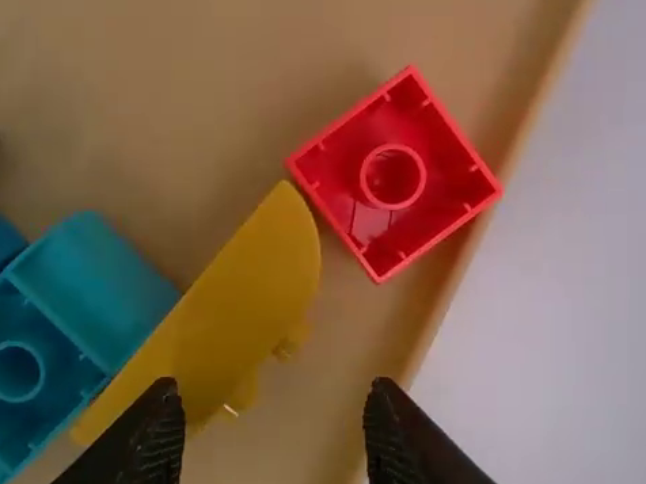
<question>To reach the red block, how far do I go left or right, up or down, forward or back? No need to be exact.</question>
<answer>Roughly 27 millimetres to the right, 30 millimetres up and 37 millimetres forward.</answer>
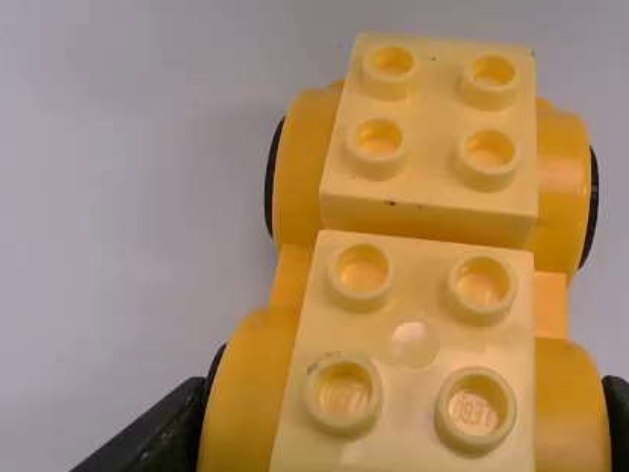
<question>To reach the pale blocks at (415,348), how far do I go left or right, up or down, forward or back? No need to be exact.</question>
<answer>Roughly 2 millimetres to the right, 22 millimetres up and 10 millimetres back.</answer>
